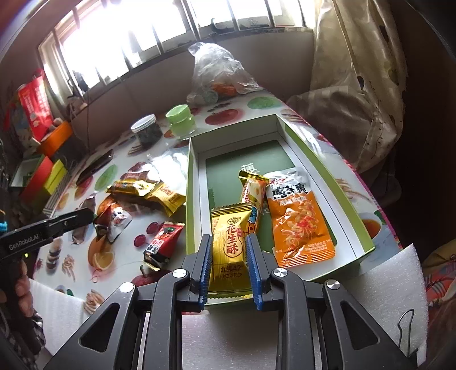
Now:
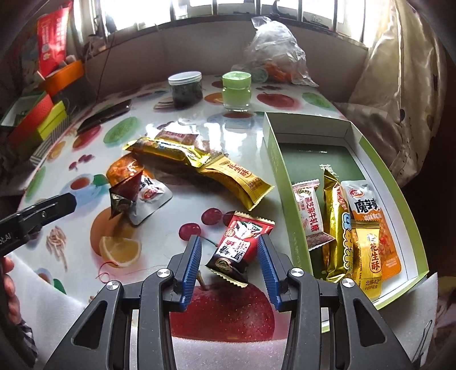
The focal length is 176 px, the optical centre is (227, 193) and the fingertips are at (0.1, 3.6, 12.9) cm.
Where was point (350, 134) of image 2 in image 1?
[279, 126]
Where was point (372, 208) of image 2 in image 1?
[294, 192]
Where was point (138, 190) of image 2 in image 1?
[111, 219]
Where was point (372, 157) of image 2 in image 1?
[297, 141]
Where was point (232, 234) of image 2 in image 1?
[157, 236]
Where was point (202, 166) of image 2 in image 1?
[147, 194]
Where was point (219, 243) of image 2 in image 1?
[149, 243]
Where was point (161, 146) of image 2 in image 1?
[124, 185]
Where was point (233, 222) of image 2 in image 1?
[161, 229]
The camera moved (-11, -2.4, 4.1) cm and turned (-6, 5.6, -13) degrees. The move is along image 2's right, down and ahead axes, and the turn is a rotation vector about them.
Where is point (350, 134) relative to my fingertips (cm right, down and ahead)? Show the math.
In image 1: (279, 126)
Lens distortion: too large to triangulate
Estimated depth ≈ 21.7 cm
Right of the camera ≈ 19.5 cm
Down from the camera ≈ -9.4 cm
Offset = (right, down, depth) − fingertips = (19.5, -9.4, 21.7) − (0.1, 3.6, 12.9) = (19.4, -13.0, 8.8) cm
Between the fingers? no
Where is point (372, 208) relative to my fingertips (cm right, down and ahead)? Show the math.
In image 1: (294, 192)
Lens distortion: too large to triangulate
Estimated depth ≈ 14.7 cm
Right of the camera ≈ 16.3 cm
Down from the camera ≈ 1.7 cm
Offset = (right, down, depth) − fingertips = (16.3, 1.7, 14.7) − (0.1, 3.6, 12.9) = (16.2, -1.9, 1.8) cm
Between the fingers? no
